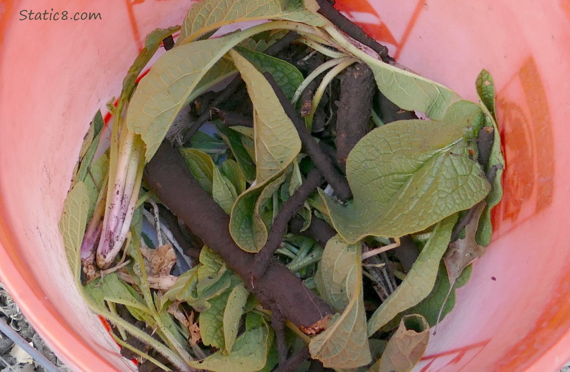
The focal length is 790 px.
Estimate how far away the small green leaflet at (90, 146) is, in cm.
44.1
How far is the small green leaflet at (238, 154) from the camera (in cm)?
46.8
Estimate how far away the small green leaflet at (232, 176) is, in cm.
46.2
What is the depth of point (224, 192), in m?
0.44
